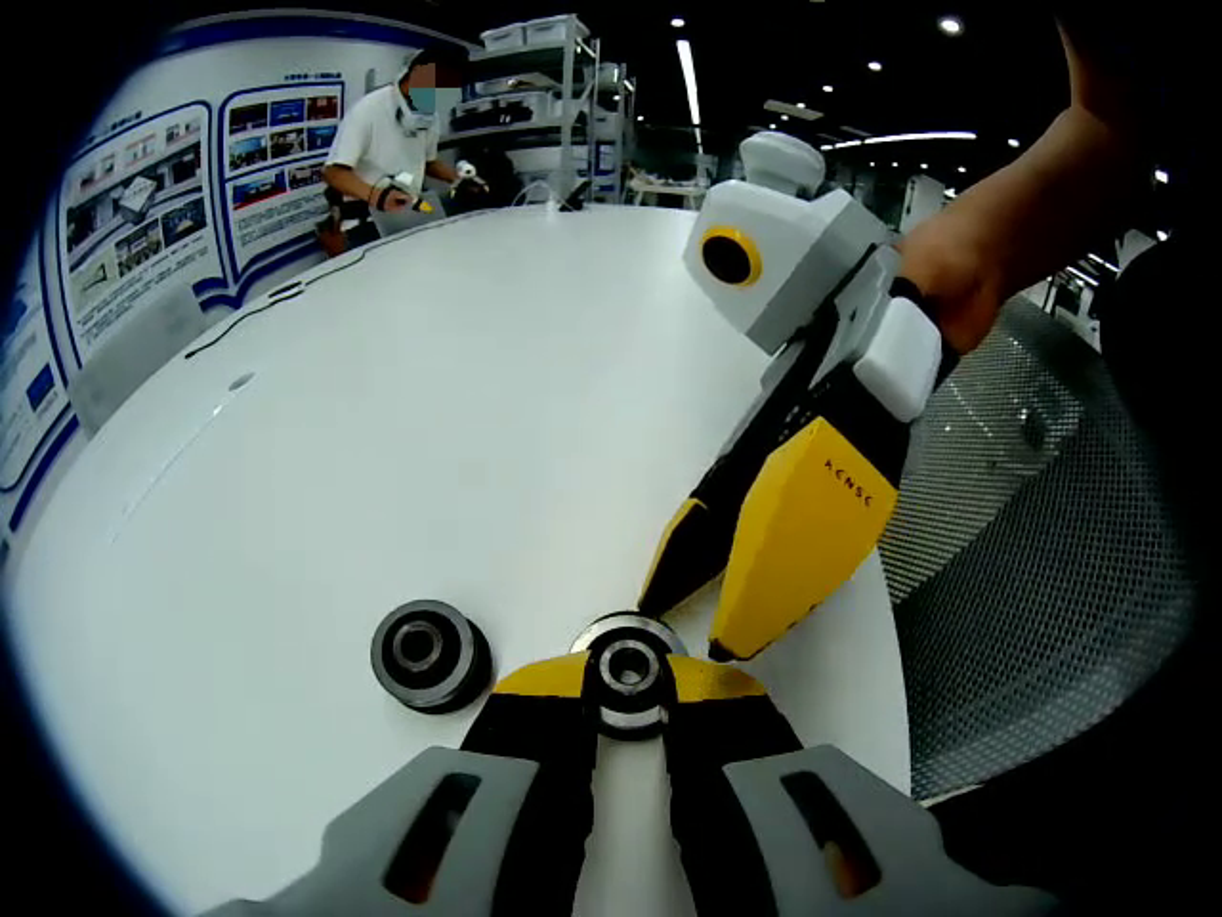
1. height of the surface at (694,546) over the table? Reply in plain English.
It's 3.3 cm up.
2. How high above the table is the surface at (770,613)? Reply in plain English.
It's 8.2 cm up.
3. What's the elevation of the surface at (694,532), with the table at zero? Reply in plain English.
Its height is 3.7 cm.
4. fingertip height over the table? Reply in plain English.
The drop is 2.8 cm.
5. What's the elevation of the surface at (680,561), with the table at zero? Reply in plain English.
Its height is 2.9 cm.
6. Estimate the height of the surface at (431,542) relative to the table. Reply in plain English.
It's 0.0 cm up.
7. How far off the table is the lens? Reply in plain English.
The camera is at 14.9 cm.
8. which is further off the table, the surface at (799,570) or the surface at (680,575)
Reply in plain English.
It's the surface at (799,570).
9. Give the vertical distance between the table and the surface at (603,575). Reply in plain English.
It's 0.0 cm up.
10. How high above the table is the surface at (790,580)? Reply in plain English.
It's 8.7 cm up.
